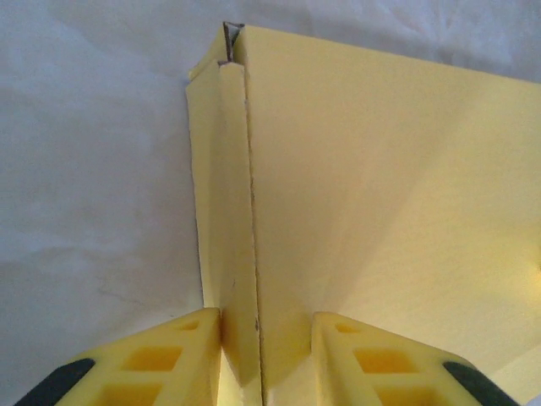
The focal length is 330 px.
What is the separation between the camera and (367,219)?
104 millimetres

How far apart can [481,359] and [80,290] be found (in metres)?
0.175

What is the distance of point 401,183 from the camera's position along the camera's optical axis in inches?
4.36

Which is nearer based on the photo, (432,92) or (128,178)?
(128,178)

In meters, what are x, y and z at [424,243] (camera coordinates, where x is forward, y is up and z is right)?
(0.121, -0.014, 0.058)

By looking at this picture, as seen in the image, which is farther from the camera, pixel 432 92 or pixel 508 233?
pixel 508 233

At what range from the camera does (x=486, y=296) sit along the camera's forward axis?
0.492 feet

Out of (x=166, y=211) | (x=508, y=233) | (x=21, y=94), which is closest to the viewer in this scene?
(x=21, y=94)

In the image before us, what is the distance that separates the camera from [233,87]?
0.077 metres

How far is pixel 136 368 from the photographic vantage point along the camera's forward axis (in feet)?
0.227

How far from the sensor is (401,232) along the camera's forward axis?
113 mm

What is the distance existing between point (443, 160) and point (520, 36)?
0.484 feet

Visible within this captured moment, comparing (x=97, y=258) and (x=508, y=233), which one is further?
(x=508, y=233)

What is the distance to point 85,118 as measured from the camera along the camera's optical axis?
0.088 metres

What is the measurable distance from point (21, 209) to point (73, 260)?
1.8cm

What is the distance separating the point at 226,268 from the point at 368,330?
0.038 meters

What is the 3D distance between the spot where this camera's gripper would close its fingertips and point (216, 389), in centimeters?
2.1

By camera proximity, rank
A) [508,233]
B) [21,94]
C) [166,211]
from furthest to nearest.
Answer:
[508,233] > [166,211] > [21,94]

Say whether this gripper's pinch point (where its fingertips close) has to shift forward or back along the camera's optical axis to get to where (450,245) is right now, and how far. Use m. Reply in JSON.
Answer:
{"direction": "forward", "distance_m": 0.036}

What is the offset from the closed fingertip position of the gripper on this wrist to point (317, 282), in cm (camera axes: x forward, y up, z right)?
(0.1, 1.2, 1.4)

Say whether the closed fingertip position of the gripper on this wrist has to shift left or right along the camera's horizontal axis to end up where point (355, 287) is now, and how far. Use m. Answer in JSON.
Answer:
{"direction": "right", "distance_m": 0.028}

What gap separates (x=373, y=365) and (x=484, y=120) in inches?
4.50

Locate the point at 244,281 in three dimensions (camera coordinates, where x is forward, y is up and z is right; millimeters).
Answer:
(83, -19, -5)

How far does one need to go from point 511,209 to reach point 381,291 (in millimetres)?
91

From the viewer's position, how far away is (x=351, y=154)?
9.8 cm

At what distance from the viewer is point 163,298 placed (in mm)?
103

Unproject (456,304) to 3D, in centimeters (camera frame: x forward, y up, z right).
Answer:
(13.7, -4.1, 8.0)
